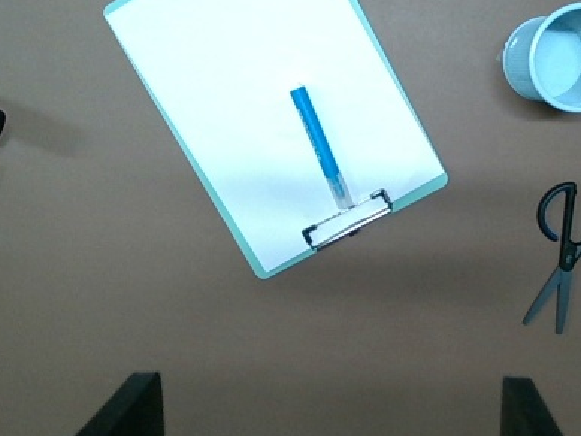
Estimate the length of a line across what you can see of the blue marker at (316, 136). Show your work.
Actual size ≈ 12.9 cm
Opposite edges: (296, 88), (346, 208)
Size in pixels = √((346 - 296)² + (208 - 88)²) = 130 px
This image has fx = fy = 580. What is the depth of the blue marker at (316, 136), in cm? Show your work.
Distance from the camera = focal length · actual size / size in pixels = 580 · 12.9 / 130 = 57.6 cm
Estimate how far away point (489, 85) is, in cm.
57.6
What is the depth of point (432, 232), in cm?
59.9
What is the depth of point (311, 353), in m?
0.617
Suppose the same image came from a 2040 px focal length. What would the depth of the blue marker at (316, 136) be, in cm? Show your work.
Distance from the camera = focal length · actual size / size in pixels = 2040 · 12.9 / 130 = 202.4 cm
